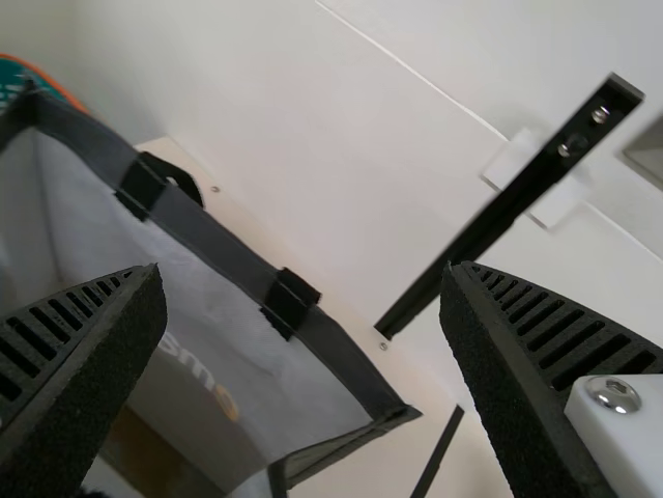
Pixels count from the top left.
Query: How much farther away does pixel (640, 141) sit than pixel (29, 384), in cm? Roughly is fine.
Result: 44
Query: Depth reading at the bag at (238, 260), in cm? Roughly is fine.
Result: 23
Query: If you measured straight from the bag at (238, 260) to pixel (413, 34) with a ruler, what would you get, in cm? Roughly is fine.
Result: 41
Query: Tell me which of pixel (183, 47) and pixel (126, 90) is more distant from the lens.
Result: pixel (126, 90)
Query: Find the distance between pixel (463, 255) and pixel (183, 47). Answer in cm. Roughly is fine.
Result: 58
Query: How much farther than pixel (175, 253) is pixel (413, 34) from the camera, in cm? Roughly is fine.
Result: 25
